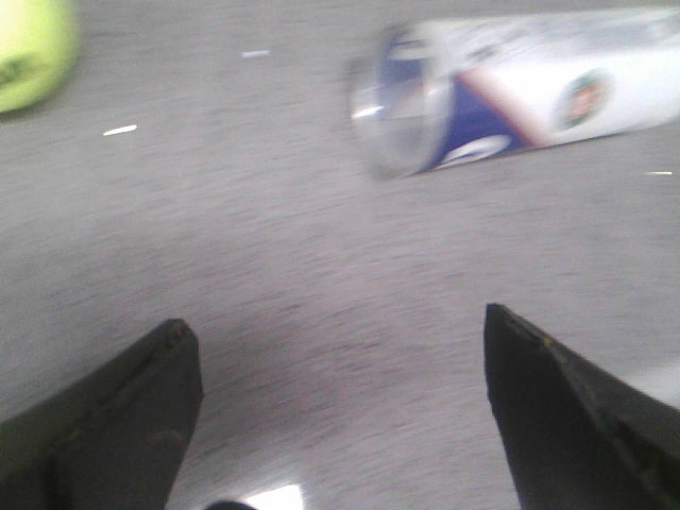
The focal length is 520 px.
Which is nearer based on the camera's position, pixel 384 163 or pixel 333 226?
pixel 333 226

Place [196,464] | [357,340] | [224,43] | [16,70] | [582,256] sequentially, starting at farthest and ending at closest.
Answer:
[582,256] > [224,43] > [357,340] > [196,464] > [16,70]

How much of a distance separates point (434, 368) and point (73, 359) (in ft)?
0.533

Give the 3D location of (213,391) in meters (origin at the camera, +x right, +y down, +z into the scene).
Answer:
(-0.054, 0.067, 0.225)

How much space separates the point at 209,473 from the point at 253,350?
52 millimetres

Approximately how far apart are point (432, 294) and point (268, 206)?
0.097 meters

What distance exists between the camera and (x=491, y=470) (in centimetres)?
25.7

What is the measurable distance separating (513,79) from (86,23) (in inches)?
8.01

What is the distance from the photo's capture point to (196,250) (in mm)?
241

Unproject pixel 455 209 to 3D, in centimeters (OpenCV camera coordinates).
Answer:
(6.5, -1.4, 29.6)

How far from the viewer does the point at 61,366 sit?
8.25 inches

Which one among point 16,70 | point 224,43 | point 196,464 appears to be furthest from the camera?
point 224,43

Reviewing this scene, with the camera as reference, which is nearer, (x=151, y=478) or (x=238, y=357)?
(x=151, y=478)

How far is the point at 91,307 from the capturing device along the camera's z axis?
21.9 centimetres

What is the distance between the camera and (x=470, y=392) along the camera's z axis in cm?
26.5

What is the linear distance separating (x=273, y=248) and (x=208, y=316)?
0.044 m

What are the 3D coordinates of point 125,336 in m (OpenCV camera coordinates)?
(-0.090, 0.043, 0.220)

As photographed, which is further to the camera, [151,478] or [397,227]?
[397,227]

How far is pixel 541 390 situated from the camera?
0.293ft

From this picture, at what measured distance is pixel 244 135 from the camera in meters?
0.267

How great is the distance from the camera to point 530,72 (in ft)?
0.751

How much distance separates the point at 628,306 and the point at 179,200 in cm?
26.5

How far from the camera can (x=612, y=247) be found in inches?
12.86
